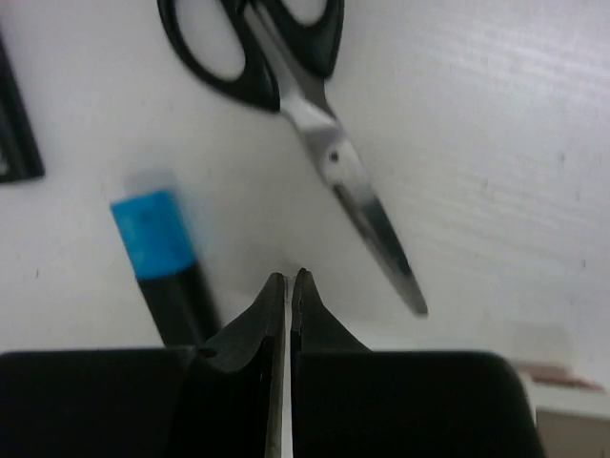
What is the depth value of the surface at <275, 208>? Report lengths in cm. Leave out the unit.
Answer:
15.1
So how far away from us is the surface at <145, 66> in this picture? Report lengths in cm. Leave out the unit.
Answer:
14.5
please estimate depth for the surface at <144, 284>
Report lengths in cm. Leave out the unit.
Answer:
15.6
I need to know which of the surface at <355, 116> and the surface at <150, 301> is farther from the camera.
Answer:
surface at <150, 301>
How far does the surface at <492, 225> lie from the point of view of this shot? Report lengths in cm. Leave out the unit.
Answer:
13.7
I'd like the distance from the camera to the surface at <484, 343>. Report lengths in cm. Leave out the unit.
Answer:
15.0
